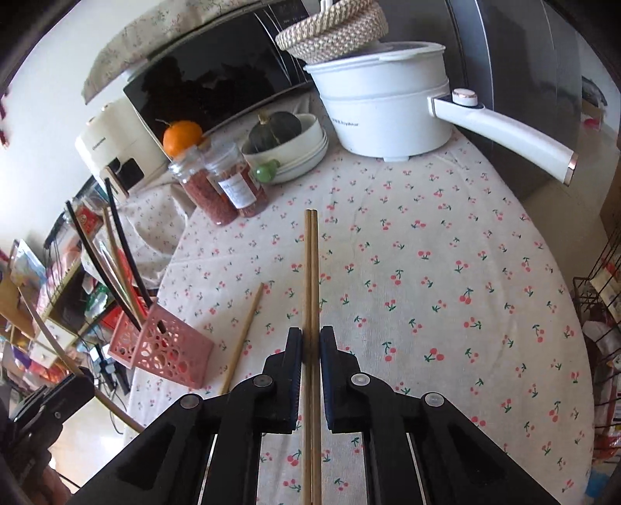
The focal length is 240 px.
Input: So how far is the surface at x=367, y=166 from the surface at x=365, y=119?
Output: 8.5 cm.
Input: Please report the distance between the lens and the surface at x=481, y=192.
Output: 24.8 cm.
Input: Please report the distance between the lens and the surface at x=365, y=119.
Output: 28.4 cm.
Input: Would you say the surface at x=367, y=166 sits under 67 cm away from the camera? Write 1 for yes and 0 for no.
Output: 1
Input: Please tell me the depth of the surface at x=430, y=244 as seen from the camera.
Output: 24.0 cm.
